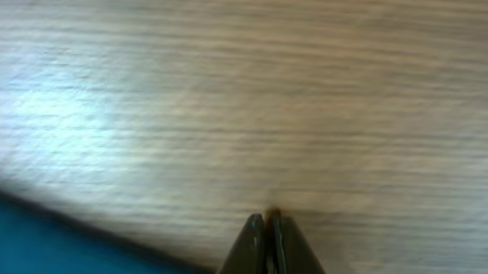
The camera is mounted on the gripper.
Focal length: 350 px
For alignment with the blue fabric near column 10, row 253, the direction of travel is left.
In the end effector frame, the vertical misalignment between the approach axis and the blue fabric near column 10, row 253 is 1.3 cm down.
